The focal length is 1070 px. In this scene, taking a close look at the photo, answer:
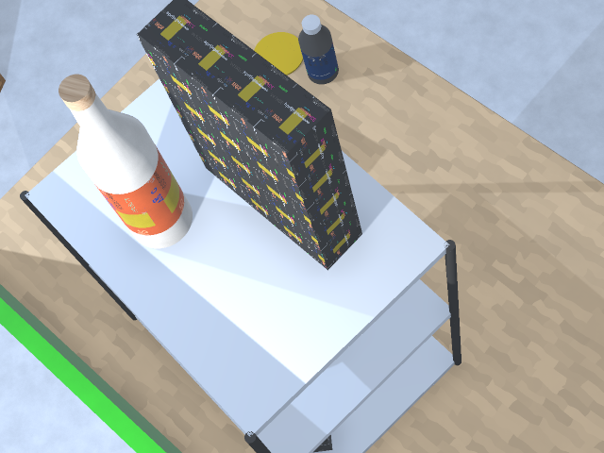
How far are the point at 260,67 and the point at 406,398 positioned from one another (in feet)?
2.47

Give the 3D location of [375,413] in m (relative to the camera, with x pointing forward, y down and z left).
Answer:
(1.591, 0.278, -0.108)

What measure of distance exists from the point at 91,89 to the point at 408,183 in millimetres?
839

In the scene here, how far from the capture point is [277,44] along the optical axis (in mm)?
1887

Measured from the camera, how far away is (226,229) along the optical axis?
124.8cm

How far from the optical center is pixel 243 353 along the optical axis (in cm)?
118.5

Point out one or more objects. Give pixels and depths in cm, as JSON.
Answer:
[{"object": "coaster", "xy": [280, 51], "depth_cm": 188.1}]

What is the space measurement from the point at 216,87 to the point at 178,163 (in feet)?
1.05

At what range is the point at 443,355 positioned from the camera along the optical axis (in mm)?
1611

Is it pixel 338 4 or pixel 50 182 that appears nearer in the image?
pixel 50 182

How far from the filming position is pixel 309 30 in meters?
1.72

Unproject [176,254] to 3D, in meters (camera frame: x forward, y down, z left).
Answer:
(1.245, 0.032, 0.146)

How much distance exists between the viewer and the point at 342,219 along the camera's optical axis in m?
1.14

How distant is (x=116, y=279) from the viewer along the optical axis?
1.24 m

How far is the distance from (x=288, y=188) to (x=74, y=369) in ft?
1.00

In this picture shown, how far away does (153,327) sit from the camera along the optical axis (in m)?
1.21

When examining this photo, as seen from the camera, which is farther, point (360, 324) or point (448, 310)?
point (448, 310)
